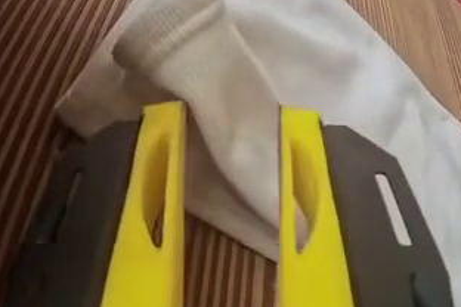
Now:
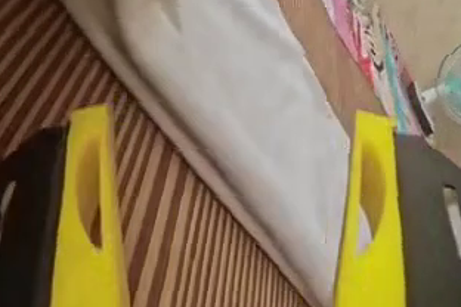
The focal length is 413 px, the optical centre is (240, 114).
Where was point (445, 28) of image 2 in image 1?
out of view
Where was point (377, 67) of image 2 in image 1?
out of view
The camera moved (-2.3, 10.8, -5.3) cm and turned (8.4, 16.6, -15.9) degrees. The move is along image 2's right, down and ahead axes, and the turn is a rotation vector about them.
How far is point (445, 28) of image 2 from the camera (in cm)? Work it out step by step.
Match in image 1: out of view, so can't triangulate
Estimated depth ~ 175.0 cm
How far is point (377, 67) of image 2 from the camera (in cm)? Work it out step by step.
Match in image 1: out of view, so can't triangulate
Estimated depth ~ 118.9 cm
